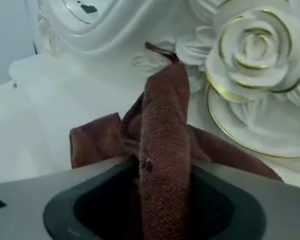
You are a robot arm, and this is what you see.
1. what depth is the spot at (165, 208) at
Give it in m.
0.076 m
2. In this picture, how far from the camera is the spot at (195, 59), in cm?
9.8 cm
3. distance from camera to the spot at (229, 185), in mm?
71 mm
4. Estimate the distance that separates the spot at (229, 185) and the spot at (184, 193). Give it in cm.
2.1 cm
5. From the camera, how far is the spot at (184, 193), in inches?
3.0 in
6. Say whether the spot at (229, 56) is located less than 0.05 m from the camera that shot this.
no
